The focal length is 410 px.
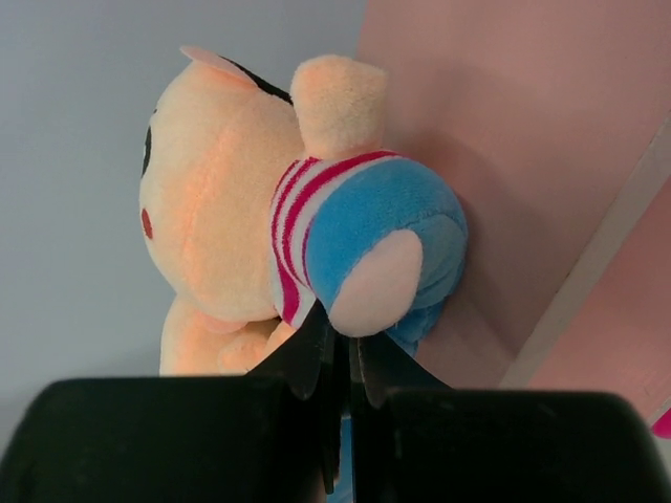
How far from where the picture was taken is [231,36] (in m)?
0.301

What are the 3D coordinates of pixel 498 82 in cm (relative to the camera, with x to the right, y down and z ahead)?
(5.4, -5.8, 13.8)

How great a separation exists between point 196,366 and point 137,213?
211 millimetres

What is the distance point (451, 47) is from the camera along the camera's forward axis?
159mm

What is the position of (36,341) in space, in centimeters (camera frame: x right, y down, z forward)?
(-30.1, 8.8, 40.0)

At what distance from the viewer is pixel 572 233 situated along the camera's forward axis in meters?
0.116

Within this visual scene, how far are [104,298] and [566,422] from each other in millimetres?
445

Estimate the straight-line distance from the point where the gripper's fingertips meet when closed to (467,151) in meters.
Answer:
0.073

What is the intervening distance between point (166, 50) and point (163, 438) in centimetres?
32.6

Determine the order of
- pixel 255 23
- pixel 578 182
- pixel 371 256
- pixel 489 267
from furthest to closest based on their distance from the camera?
pixel 255 23 → pixel 489 267 → pixel 578 182 → pixel 371 256

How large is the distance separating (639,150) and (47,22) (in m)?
0.332

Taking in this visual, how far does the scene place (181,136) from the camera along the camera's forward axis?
148 millimetres

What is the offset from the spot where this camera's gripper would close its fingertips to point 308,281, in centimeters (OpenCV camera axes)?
(-1.0, -1.1, -4.0)

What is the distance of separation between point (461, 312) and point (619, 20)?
0.331 ft

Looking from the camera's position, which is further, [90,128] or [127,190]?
[127,190]

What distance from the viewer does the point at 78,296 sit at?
15.24 inches

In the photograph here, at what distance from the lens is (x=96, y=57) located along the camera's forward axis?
281 millimetres

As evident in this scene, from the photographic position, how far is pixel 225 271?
0.492ft

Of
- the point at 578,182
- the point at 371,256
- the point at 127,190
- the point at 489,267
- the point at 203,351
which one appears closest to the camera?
the point at 371,256

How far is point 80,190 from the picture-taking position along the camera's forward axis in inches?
12.99

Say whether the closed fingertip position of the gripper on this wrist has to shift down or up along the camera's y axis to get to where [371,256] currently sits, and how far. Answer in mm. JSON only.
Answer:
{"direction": "up", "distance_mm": 18}

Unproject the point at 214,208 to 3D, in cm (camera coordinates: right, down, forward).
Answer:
(-4.5, -1.6, 14.6)

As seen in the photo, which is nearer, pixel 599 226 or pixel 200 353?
pixel 599 226

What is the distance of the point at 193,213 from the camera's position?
14.8 centimetres

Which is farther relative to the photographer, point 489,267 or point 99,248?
point 99,248

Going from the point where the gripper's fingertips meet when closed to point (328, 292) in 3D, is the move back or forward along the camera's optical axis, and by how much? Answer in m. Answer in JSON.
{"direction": "back", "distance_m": 0.053}

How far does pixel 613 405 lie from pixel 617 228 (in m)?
0.098
